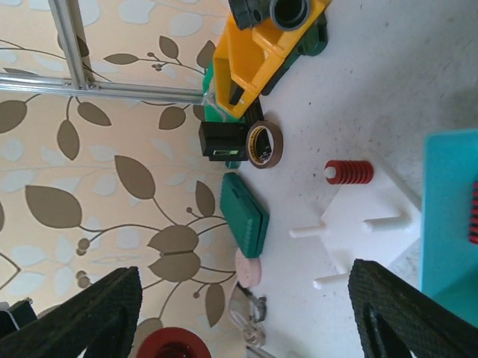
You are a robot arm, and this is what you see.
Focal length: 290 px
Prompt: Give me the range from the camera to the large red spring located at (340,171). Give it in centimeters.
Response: Close to 33 cm.

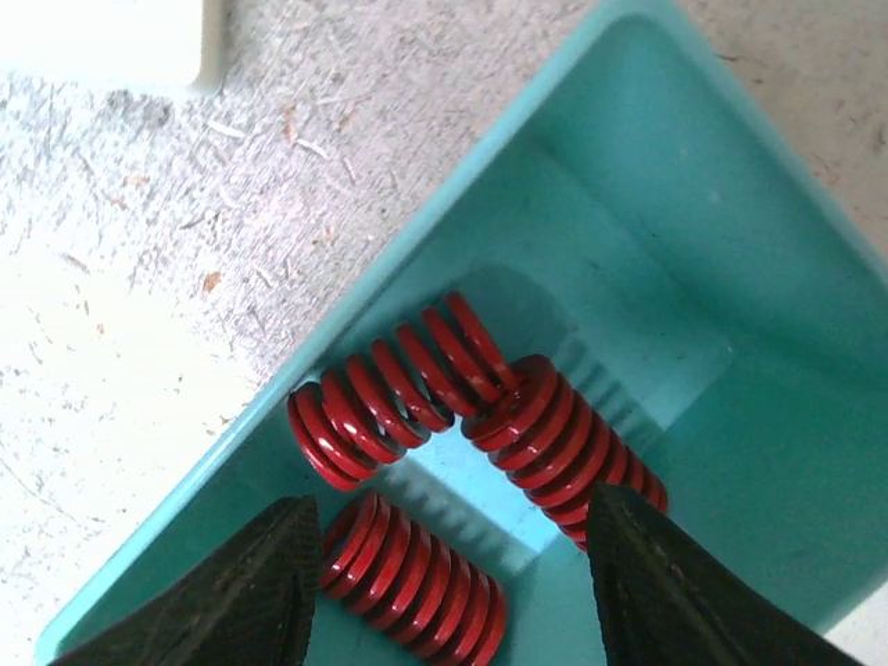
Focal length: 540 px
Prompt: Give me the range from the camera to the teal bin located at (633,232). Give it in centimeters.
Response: Close to 15 cm.

